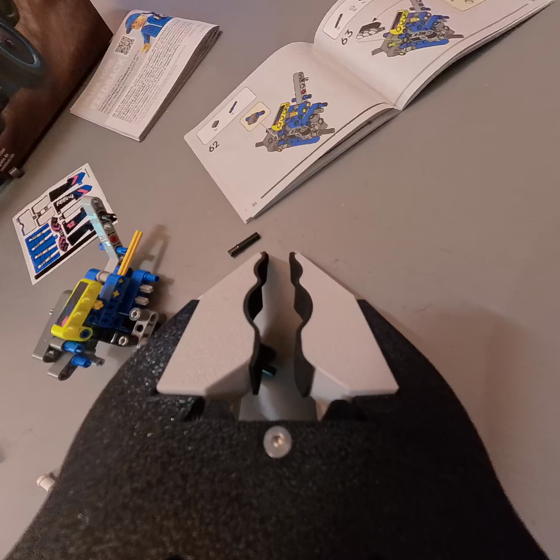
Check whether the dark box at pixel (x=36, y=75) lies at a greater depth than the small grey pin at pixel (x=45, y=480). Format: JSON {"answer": true}
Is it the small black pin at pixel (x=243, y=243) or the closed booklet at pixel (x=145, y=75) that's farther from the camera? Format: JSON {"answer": "closed booklet"}
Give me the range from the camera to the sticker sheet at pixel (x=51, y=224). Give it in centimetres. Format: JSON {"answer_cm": 20}
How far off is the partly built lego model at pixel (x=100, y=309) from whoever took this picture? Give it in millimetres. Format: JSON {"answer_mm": 133}
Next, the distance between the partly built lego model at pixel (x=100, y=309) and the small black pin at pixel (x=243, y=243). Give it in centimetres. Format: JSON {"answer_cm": 9}
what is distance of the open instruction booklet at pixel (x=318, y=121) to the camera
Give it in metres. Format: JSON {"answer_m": 0.16}
